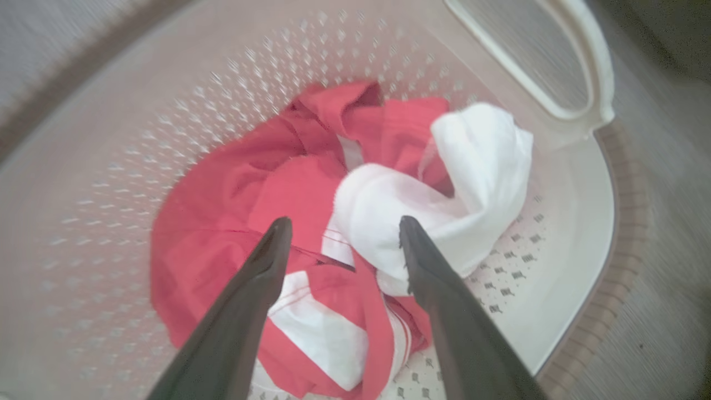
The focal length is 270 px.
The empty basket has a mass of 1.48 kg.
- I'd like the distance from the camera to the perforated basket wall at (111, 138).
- 13.7 centimetres
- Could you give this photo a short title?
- Gripper Over a Laundry Basket
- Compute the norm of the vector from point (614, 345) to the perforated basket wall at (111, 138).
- 49.7 centimetres
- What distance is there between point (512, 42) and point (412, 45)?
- 24.7 centimetres
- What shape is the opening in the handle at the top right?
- It is an elongated loop with rounded ends.
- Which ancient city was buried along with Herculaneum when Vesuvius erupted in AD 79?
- Pompeii
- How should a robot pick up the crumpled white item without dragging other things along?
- Pinch a raised fold and lift slowly
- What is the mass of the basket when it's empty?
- The empty basket has a mass of 1.48 kg.
